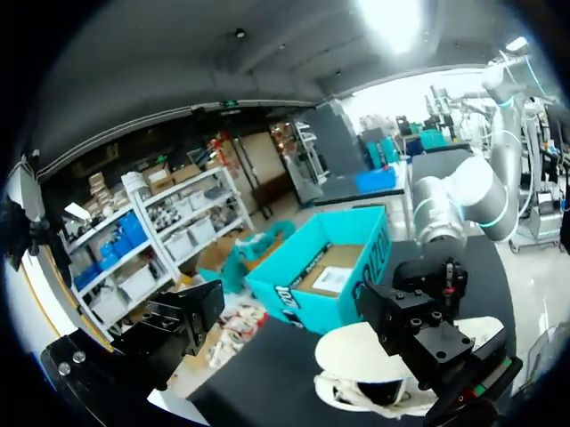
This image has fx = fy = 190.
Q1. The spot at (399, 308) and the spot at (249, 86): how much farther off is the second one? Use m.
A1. 2.83 m.

